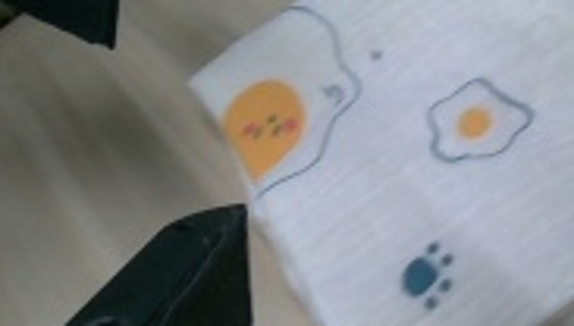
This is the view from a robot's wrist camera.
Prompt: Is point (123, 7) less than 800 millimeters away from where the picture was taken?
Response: yes

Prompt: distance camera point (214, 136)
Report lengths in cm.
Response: The depth is 26.3 centimeters.

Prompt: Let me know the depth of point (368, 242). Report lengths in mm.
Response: Estimated at 192 millimeters.

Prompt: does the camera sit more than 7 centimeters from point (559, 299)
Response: yes

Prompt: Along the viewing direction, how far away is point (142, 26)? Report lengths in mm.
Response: 320 millimeters, roughly.

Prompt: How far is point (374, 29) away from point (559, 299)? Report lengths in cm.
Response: Approximately 11.5 centimeters.

